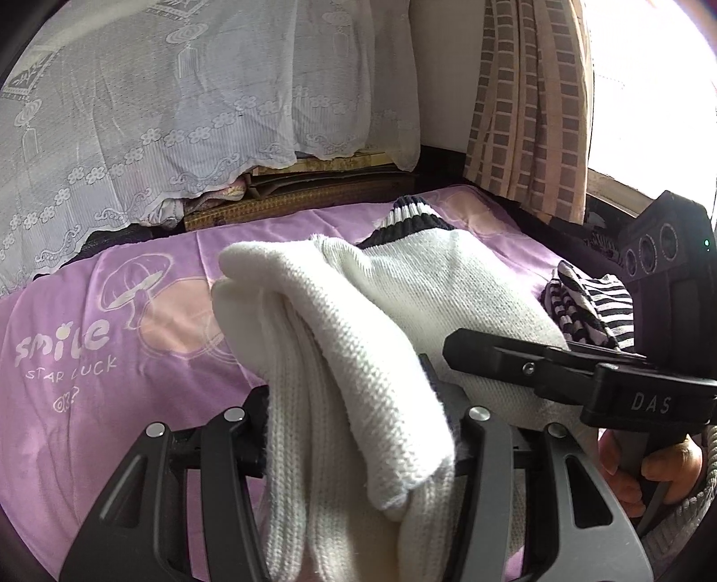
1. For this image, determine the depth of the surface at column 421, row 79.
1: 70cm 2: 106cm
1
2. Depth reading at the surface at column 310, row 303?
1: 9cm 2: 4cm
1
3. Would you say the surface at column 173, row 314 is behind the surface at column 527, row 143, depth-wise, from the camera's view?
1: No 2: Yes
1
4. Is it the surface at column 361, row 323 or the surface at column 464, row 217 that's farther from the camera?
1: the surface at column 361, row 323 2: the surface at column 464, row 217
2
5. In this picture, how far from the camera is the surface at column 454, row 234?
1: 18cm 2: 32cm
1
